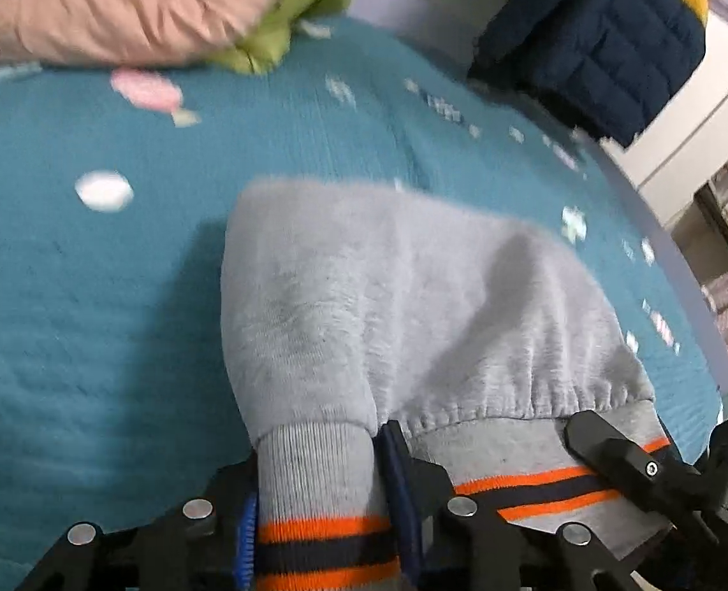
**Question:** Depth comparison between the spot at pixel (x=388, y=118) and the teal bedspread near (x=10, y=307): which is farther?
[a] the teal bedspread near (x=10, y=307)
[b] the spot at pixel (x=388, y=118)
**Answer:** [b]

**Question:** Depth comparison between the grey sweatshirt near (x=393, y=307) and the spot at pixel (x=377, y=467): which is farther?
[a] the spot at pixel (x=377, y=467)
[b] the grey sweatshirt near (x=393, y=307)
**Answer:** [b]

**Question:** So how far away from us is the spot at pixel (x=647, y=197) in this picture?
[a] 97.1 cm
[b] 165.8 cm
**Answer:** [b]

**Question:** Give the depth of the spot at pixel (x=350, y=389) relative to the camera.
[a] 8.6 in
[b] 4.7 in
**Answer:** [b]

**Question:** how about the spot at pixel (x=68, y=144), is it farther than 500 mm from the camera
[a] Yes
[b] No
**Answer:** [b]

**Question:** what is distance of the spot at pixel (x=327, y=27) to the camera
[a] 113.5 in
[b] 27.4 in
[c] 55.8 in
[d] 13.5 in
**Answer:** [b]

